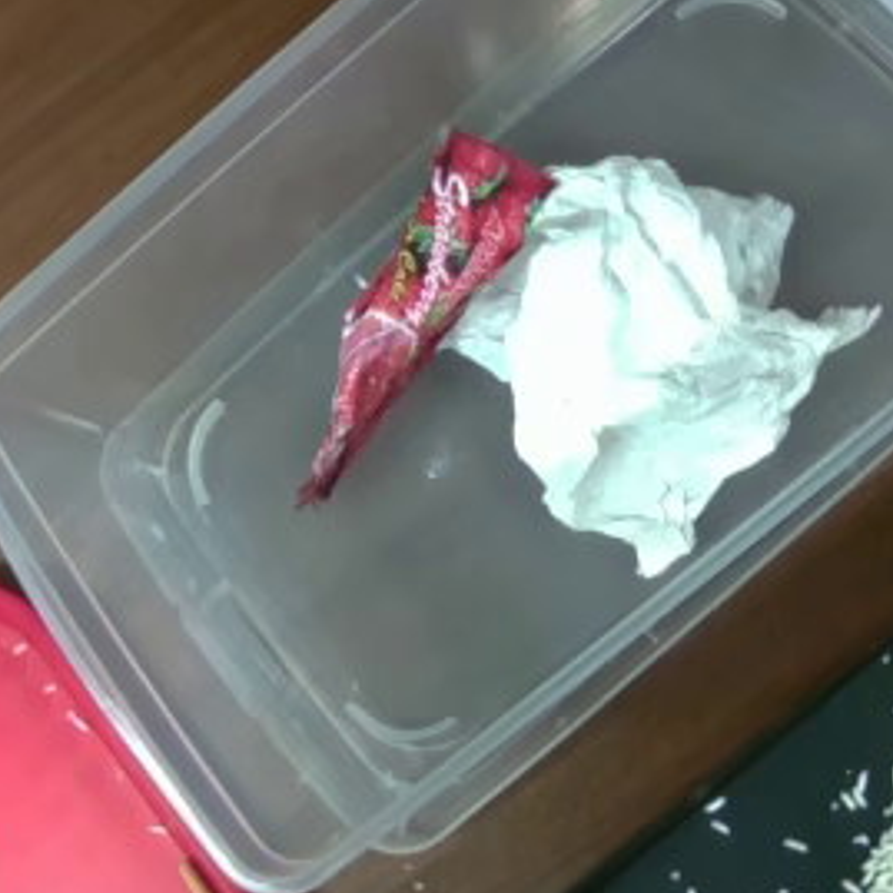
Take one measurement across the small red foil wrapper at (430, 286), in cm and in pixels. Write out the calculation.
Physical size ≈ 13.4 cm
Opposite edges: (308, 503), (505, 153)
Size in pixels = √((505 - 308)² + (503 - 153)²) = 402 px
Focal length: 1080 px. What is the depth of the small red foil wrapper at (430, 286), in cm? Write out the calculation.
Depth = focal length · physical size / size in pixels = 1080 · 13.4 / 402 = 36.0 cm
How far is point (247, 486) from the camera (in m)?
0.391
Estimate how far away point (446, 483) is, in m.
0.376
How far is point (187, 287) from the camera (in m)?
0.354
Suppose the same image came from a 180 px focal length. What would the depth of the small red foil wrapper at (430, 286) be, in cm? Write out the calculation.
Depth = focal length · physical size / size in pixels = 180 · 13.4 / 402 = 6.0 cm
